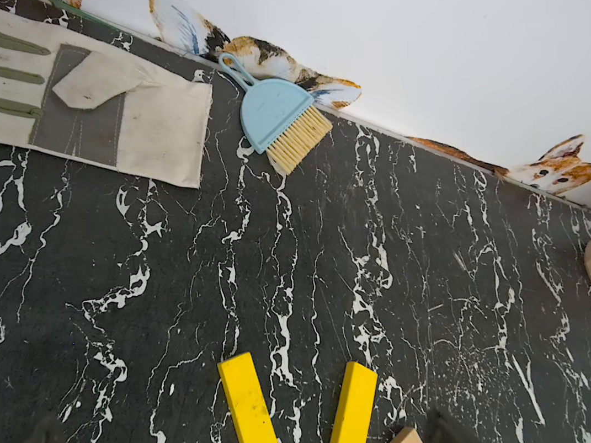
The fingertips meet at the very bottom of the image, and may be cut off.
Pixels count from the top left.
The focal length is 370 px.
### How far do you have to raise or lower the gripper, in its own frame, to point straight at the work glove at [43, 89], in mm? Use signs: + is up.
34

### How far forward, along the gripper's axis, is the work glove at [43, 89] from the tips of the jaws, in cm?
31.0

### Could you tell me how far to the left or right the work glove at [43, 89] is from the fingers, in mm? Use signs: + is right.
-195

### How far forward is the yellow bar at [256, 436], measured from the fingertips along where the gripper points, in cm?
14.2

